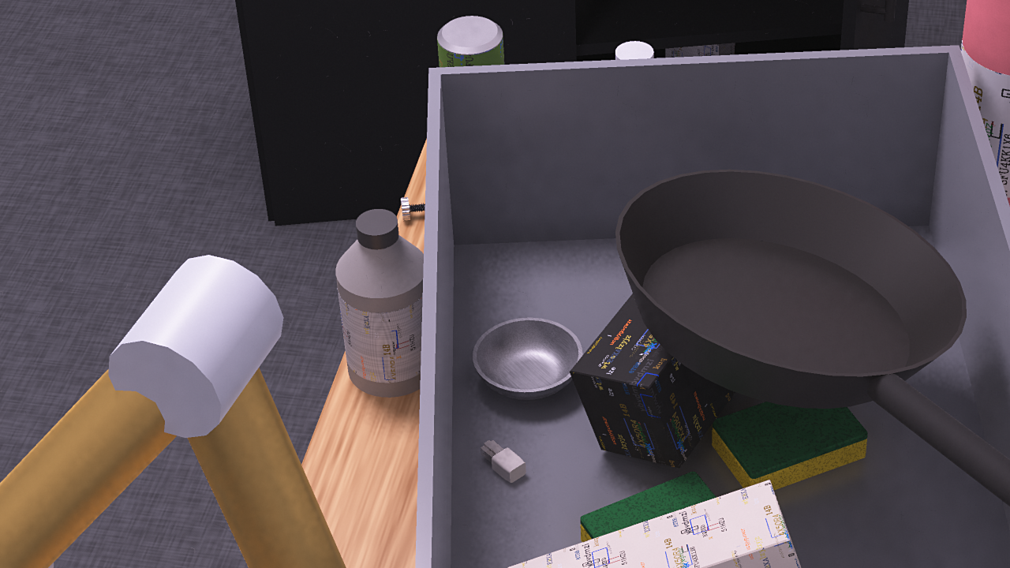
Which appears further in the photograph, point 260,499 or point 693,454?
point 693,454

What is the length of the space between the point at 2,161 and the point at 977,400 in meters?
1.73

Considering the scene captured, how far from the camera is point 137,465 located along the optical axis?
111.4 cm

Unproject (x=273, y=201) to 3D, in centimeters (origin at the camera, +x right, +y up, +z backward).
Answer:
(-30.1, 10.7, -270.9)

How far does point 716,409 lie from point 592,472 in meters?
0.10

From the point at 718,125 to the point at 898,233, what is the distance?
19.9 centimetres

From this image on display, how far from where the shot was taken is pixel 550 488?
147.0 centimetres

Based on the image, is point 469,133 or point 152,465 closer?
point 469,133

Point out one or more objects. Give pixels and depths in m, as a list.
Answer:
- bottle [382, 307]: 1.494 m
- sponge [787, 442]: 1.458 m

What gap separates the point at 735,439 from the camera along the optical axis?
1.46 m

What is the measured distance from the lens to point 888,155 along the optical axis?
162.6cm

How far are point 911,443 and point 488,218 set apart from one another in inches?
15.24

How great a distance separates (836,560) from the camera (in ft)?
4.62

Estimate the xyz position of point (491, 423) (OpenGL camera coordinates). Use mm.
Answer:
(-10, -102, -1522)

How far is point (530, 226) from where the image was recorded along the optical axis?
166.8cm

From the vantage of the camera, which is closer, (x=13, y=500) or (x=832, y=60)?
(x=13, y=500)

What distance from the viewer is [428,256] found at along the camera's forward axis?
1408mm

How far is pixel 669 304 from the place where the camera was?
1405 millimetres
